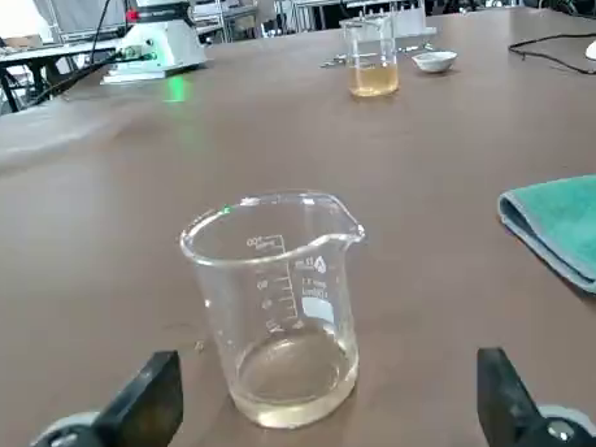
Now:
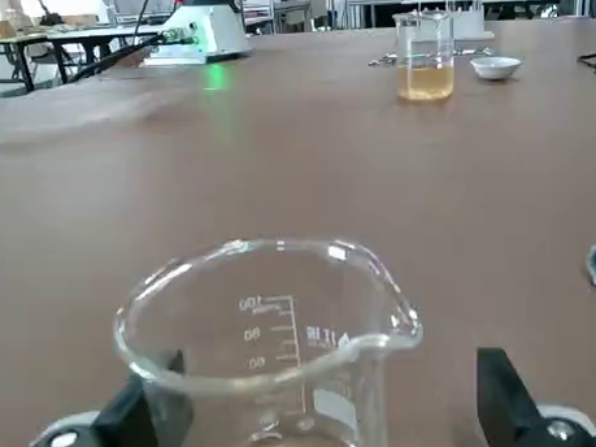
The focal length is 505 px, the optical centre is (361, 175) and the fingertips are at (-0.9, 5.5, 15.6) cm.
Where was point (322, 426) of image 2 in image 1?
[310, 325]
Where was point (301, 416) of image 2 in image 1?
[295, 320]
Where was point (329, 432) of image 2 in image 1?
[315, 327]
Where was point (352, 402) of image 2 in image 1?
[330, 303]
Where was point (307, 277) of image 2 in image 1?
[291, 221]
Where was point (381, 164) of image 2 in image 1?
[338, 153]
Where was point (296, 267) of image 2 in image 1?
[284, 214]
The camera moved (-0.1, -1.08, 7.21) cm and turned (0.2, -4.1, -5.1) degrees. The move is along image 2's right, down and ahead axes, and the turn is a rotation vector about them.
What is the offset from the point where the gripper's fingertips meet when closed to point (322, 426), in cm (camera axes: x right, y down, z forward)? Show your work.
Match in image 1: (310, 325)
Lens distortion: small
Without the rotation = (310, 325) rotated by (-0.2, 4.1, 5.1) degrees = (333, 323)
Parallax in y = 323 - 426 = -103 px
Pixels from centre = 323 - 175 = 148 px
Depth = (focal length * move down - pixels from centre * move ahead) / parallax = (505 * (-1.08) - 148 * 7.21) / (-103) = (-545.4 - 1067.08) / (-103) = -1612.48 / (-103) = 15.7 cm
Right of the camera = (x - centre x) * depth / focal length = (322 - 361) * 15.7 / 505 = -1.2 cm
Down from the camera = (y - centre y) * depth / focal length = (426 - 175) * 15.7 / 505 = 7.8 cm
Offset = (right, down, depth) - fingertips = (-1.2, 7.8, 15.7) - (-0.9, 5.5, 15.6) = (-0.3, 2.3, 0.1) cm
Would closing now pinch that exact spot? no
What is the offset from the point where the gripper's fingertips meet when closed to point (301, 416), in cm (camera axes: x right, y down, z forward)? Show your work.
Match in image 1: (295, 320)
Lens distortion: small
Without the rotation = (295, 320) rotated by (-0.2, 4.1, 5.1) degrees = (319, 316)
Parallax in y = 316 - 416 = -100 px
Pixels from centre = 316 - 175 = 141 px
Depth = (focal length * move down - pixels from centre * move ahead) / parallax = (505 * (-1.08) - 141 * 7.21) / (-100) = (-545.4 - 1016.61) / (-100) = -1562.01 / (-100) = 15.6 cm
Right of the camera = (x - centre x) * depth / focal length = (301 - 361) * 15.6 / 505 = -1.9 cm
Down from the camera = (y - centre y) * depth / focal length = (416 - 175) * 15.6 / 505 = 7.4 cm
Offset = (right, down, depth) - fingertips = (-1.9, 7.4, 15.6) - (-0.9, 5.5, 15.6) = (-1.0, 1.9, 0.0) cm
Would closing now pinch that exact spot? no
